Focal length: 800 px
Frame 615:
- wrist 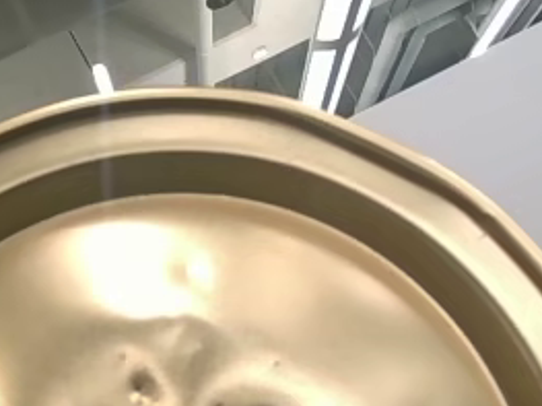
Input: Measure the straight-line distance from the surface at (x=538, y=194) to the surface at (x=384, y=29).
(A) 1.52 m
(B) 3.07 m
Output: B
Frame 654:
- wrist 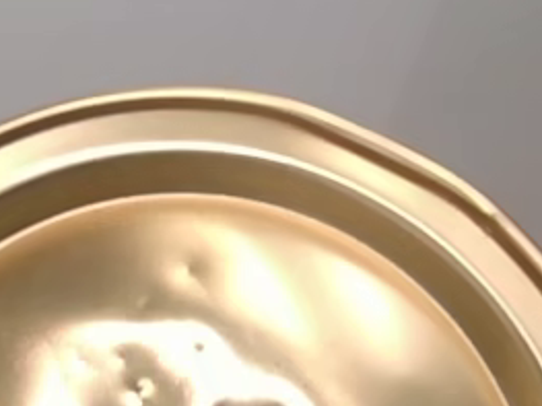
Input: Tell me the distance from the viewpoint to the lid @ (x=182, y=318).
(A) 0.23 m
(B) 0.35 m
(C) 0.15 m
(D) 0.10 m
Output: C
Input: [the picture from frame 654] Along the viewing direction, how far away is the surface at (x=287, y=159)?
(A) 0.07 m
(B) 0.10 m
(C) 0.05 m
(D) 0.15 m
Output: D
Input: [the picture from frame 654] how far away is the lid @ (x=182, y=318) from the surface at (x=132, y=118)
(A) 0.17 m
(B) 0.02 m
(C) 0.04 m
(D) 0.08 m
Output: C
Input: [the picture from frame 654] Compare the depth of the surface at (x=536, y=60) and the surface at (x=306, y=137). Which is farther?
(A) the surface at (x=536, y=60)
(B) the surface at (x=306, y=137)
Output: A
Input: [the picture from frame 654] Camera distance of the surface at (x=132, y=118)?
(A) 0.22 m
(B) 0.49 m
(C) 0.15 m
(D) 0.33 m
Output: C
